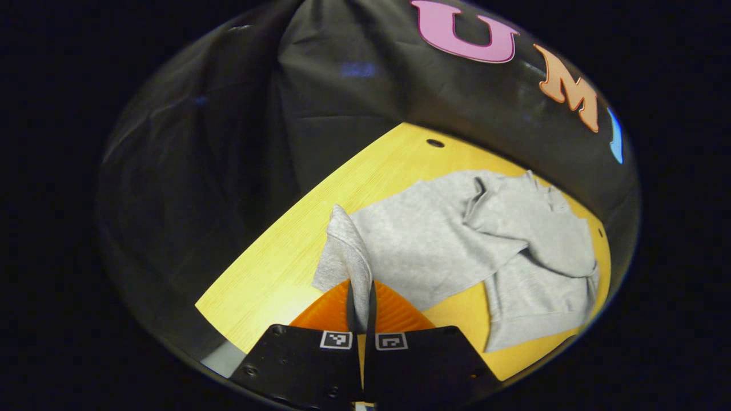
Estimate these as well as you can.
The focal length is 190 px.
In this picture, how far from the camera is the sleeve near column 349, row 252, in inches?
6.0

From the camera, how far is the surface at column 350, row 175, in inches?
12.6

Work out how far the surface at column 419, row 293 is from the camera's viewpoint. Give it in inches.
6.6

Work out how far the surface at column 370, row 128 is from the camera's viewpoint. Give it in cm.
58.5

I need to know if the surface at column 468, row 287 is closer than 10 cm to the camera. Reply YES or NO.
NO.

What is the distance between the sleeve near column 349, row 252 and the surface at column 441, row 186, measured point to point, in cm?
23.2

